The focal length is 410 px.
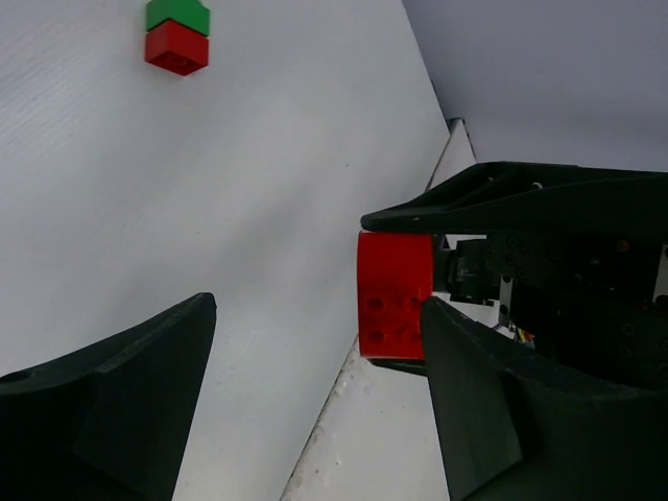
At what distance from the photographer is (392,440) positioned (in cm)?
58.1

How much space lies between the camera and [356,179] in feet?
1.578

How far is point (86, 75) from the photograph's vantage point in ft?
0.829

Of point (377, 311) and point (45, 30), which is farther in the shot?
point (45, 30)

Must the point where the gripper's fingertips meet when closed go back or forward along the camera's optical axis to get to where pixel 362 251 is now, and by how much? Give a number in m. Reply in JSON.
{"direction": "forward", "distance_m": 0.026}

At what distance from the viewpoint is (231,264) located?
1.143 feet

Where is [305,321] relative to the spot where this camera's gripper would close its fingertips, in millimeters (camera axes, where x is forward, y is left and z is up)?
(276, 20, -50)

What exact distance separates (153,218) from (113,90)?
88 millimetres

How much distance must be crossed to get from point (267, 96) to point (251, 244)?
0.135m

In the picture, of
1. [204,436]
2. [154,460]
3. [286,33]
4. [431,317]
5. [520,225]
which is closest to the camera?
[154,460]

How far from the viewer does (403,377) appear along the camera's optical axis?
23.51 inches

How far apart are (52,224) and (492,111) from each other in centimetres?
64.7

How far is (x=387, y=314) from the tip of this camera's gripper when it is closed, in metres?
0.040

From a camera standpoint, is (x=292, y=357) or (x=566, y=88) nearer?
(x=292, y=357)

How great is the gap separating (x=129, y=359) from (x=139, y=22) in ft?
0.909

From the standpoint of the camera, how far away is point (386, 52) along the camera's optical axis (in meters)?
0.517

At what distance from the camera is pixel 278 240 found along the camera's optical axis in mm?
389

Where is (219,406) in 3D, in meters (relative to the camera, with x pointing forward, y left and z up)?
(0.347, 0.094, -0.127)

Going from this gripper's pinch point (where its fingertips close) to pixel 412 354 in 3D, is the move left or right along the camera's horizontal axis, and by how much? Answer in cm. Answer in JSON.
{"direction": "right", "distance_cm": 4.2}

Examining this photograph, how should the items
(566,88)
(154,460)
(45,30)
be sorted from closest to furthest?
(154,460) → (45,30) → (566,88)

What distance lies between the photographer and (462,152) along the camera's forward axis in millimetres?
718

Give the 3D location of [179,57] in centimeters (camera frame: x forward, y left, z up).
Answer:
(27.6, 10.3, 13.6)

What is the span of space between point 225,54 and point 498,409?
0.341m

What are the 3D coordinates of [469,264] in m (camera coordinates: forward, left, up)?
(0.496, -0.169, -0.009)

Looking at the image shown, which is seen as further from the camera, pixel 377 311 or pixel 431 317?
pixel 377 311

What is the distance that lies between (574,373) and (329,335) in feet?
1.268

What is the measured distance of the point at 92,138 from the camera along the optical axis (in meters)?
0.258
